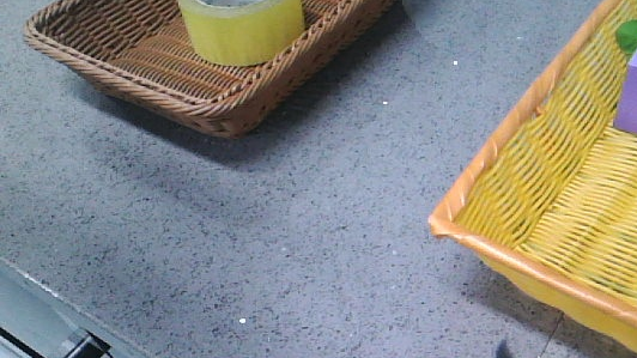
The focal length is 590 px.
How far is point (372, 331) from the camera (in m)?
0.38
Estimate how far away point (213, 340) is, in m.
0.38
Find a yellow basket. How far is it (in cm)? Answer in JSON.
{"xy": [631, 232], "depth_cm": 39.9}
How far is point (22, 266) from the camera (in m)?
0.42
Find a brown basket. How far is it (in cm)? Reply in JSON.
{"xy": [117, 30], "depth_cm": 56.5}
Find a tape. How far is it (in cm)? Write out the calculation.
Pixel: (241, 18)
Endpoints: (183, 20), (303, 20)
Apparent size = 303 - 183 = 120 px
True size ≈ 10.5 cm
Depth = focal length · true size / apparent size = 590 · 10.5 / 120 = 51.6 cm
